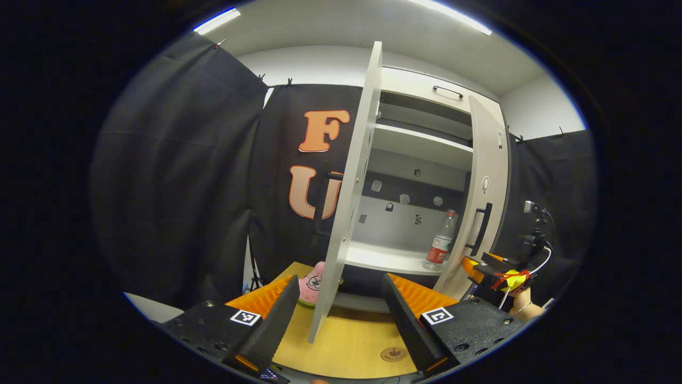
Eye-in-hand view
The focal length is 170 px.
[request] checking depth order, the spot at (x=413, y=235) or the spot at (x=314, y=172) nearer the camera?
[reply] the spot at (x=413, y=235)
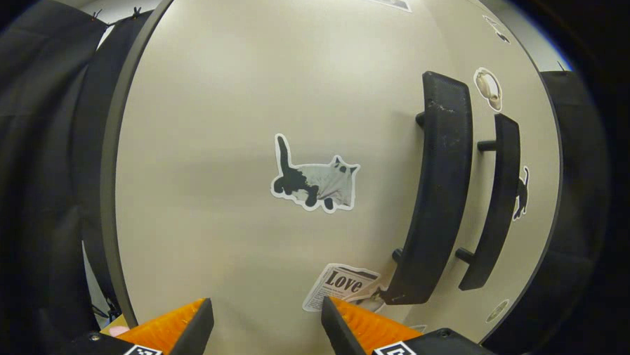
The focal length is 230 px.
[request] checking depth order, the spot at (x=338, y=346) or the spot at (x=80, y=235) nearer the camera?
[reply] the spot at (x=338, y=346)
